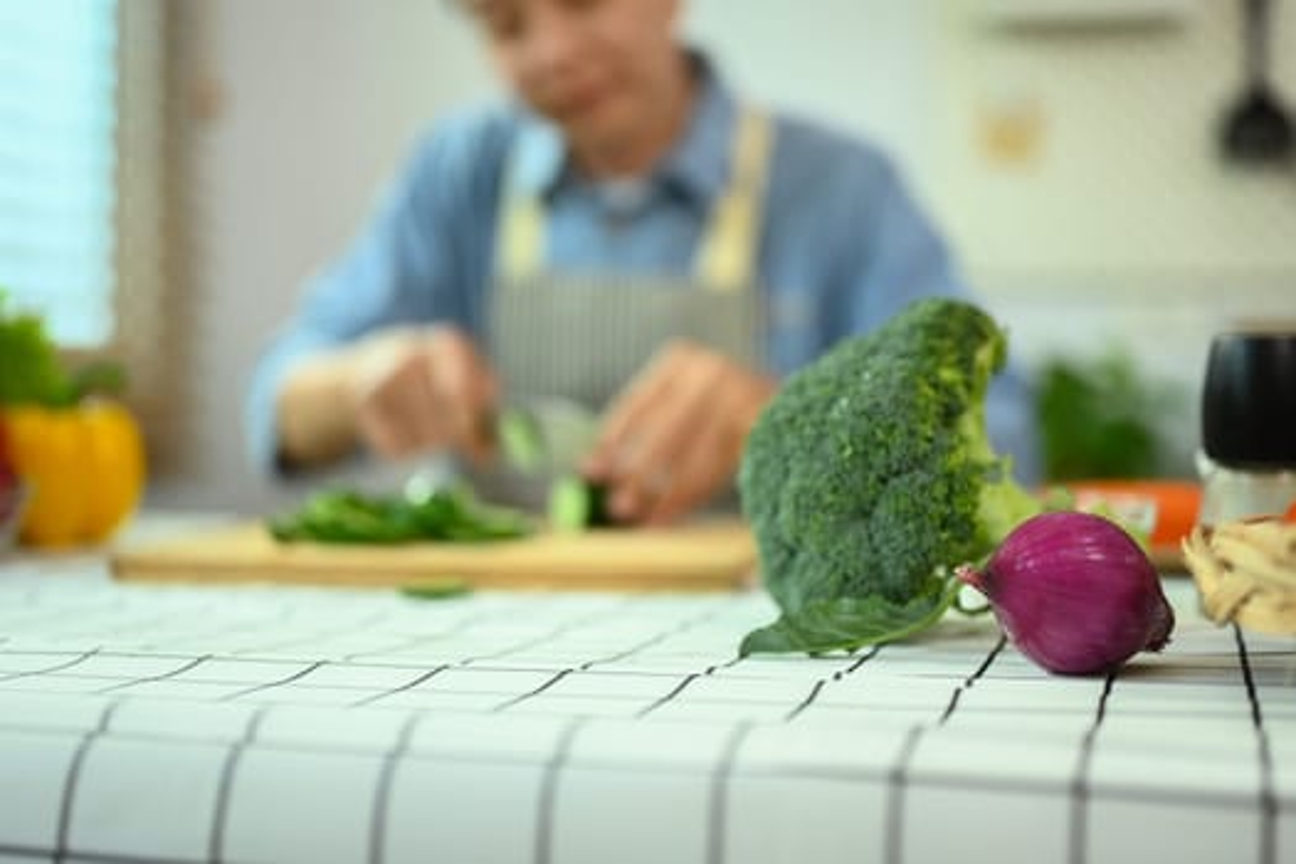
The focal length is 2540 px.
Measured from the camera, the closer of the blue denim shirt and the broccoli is the broccoli.
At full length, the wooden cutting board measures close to 1 ft.
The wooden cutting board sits 4 ft from the camera.
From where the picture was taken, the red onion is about 3 ft away.
